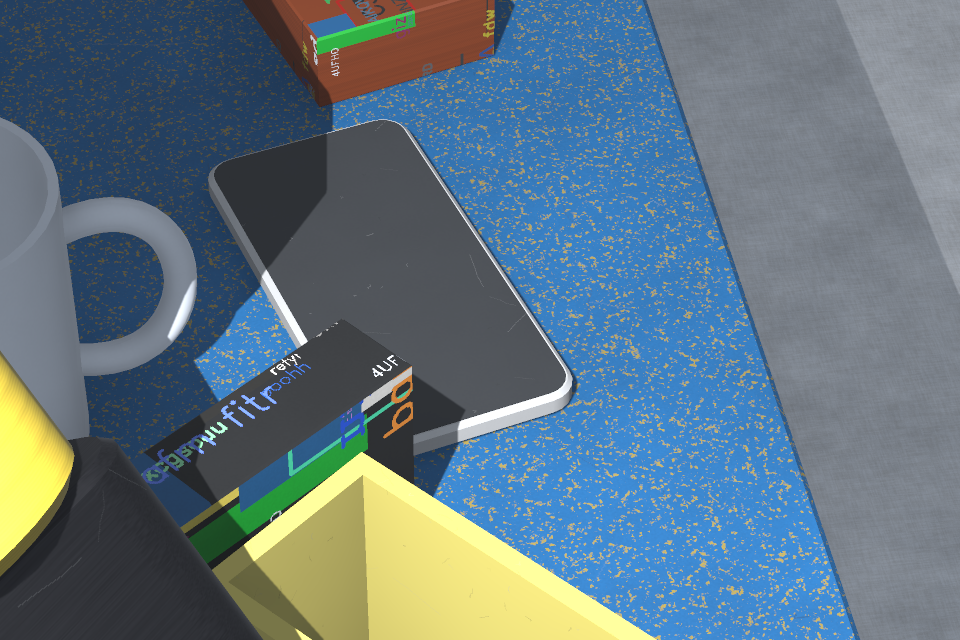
**Question:** Between the surface at column 752, row 66 and the mug at column 47, row 283, which is nearer the lens?
**Answer:** The mug at column 47, row 283 is nearer the lens.

**Question:** In this picture, how far from the camera is the phone at column 392, row 274, in inches? Roughly is fine.
**Answer:** Depth: 35 inches.

**Question:** farther from camera: the surface at column 308, row 142 or the surface at column 167, row 245?
**Answer:** The more distant is the surface at column 308, row 142.

**Question:** What is the depth value of the surface at column 225, row 212, in inches? Roughly is fine.
**Answer:** 36 inches or so.

